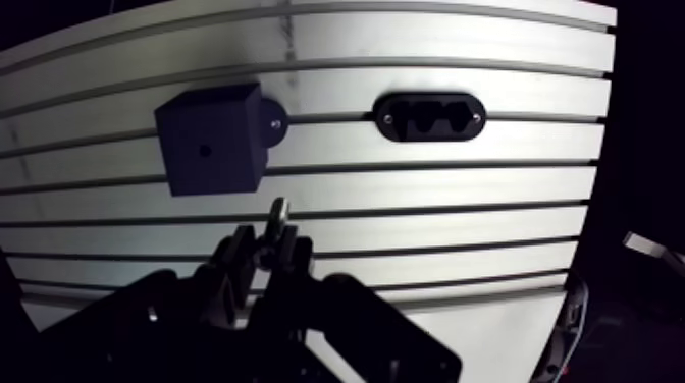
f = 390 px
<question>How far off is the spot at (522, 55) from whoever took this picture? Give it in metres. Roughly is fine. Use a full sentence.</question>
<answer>From the lens, the spot at (522, 55) is about 0.32 m away.</answer>
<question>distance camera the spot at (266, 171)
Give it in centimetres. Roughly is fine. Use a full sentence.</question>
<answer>The z-distance from the camera to the spot at (266, 171) is 38 cm.</answer>
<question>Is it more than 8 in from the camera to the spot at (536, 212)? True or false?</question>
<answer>True</answer>
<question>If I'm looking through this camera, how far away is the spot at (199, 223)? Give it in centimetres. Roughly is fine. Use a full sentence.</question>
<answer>The distance between the lens and the spot at (199, 223) is 40 cm.</answer>
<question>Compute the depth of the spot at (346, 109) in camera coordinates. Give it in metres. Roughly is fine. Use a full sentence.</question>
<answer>In this image, the depth of the spot at (346, 109) is roughly 0.34 m.</answer>
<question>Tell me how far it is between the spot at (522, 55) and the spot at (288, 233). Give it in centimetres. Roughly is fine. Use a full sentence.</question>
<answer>The distance from the spot at (522, 55) to the spot at (288, 233) is 29 cm.</answer>
